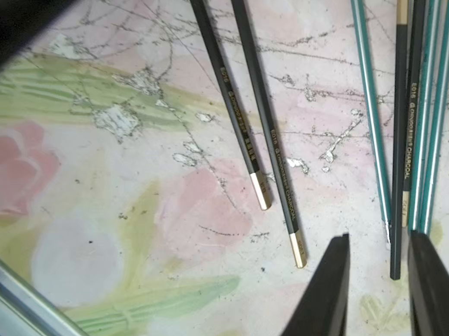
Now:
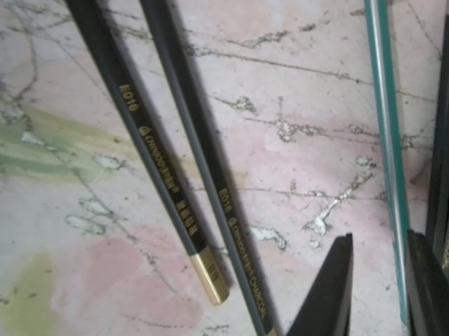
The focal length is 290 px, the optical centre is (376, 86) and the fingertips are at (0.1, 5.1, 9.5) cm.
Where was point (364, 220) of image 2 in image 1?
[356, 151]
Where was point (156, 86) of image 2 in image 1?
[237, 70]
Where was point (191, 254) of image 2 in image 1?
[250, 173]
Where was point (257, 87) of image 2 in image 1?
[294, 69]
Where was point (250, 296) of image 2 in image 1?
[285, 203]
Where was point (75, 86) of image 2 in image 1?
[191, 71]
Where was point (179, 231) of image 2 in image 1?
[244, 157]
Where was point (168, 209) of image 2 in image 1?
[239, 142]
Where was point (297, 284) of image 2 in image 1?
[314, 199]
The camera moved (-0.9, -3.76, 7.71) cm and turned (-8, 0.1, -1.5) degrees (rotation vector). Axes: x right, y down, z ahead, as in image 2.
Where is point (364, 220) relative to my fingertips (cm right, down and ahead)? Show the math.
In image 1: (356, 151)
Lens distortion: small
Without the rotation = (356, 151) rotated by (8, -0.1, 1.5) degrees = (355, 109)
Disparity in y = 109 − 220 = -111 px
Pixels from centre = 109 − 86 = 23 px
Depth = (focal length × move down − pixels from centre × move ahead) ÷ disparity = (290 × (-3.76) − 23 × 7.71) ÷ (-111) = (-1090.4 − 177.33) ÷ (-111) = -1267.73 ÷ (-111) = 11.4 cm
Right of the camera ≈ -0.5 cm
Down from the camera ≈ 4.9 cm
Offset = (right, down, depth) − fingertips = (-0.5, 4.9, 11.4) − (0.1, 5.1, 9.5) = (-0.6, -0.2, 1.9) cm
If I closed now, would that point be between the fingertips? no
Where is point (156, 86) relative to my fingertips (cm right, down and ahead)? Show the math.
In image 1: (237, 70)
Lens distortion: small
Without the rotation = (237, 70) rotated by (8, -0.1, 1.5) degrees = (235, 25)
Disparity in x = 235 − 156 = 79 px
Pixels from centre = 235 − 376 = -141 px
Depth = (focal length × move right − pixels from centre × move ahead) ÷ disparity = (290 × (-0.9) − (-141) × 7.71) ÷ 79 = (-261 − (-1087.11)) ÷ 79 = 826.11 ÷ 79 = 10.5 cm
Right of the camera = (x − centre x) × depth ÷ focal length = (156 − 376) × 10.5 ÷ 290 = -8.0 cm
Down from the camera = (y − centre y) × depth ÷ focal length = (86 − 86) × 10.5 ÷ 290 = 0.0 cm
Offset = (right, down, depth) − fingertips = (-8.0, 0.0, 10.5) − (0.1, 5.1, 9.5) = (-8.1, -5.1, 1.0) cm
If I closed now, would that point be between the fingertips? no
